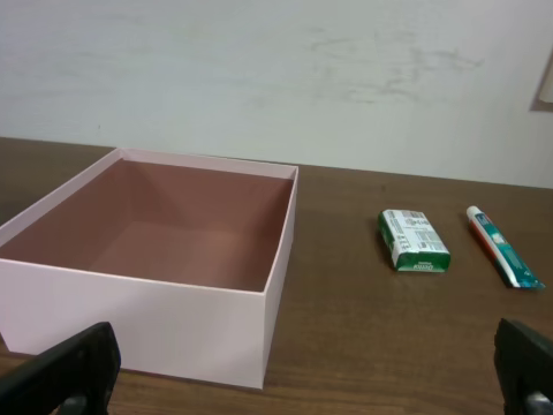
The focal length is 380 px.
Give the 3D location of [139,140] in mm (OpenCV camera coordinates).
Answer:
(-229, -114, 643)

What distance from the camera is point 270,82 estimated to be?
0.570 m

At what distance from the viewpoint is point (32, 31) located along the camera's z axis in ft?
1.874

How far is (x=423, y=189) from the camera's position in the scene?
1.875 ft

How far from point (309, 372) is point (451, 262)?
22.5cm

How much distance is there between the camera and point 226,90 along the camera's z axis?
583 mm

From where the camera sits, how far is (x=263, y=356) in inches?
9.71

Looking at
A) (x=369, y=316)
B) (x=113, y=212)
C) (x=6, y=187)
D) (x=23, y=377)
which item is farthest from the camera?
(x=6, y=187)

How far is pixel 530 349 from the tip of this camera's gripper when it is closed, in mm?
53

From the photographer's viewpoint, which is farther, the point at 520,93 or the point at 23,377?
the point at 520,93

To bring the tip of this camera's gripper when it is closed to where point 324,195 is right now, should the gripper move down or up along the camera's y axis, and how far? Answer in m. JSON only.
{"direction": "up", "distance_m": 0.052}

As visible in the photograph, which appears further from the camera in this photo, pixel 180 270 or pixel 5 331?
pixel 180 270

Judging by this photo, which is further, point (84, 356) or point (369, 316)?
point (369, 316)

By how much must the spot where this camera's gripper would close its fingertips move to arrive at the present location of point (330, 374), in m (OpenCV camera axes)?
(0.036, 0.091, 0.185)

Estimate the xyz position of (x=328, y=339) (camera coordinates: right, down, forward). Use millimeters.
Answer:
(44, 109, 308)

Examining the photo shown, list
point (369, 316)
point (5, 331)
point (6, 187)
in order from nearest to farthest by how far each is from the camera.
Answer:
point (5, 331) → point (369, 316) → point (6, 187)

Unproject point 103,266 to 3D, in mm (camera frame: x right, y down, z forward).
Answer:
(-170, 59, 377)

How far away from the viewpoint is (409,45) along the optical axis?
1.707 feet

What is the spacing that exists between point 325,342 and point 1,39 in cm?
64.5

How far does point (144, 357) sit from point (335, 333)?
15.0 centimetres

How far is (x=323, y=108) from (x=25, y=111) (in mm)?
491

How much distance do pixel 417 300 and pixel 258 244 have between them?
0.175 metres

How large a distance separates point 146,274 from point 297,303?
149 millimetres

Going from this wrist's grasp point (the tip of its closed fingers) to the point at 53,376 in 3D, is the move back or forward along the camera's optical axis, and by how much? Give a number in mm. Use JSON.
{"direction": "back", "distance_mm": 20}

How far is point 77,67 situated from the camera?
1.939 feet

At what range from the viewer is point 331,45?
20.96 inches

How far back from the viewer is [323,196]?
21.00 inches
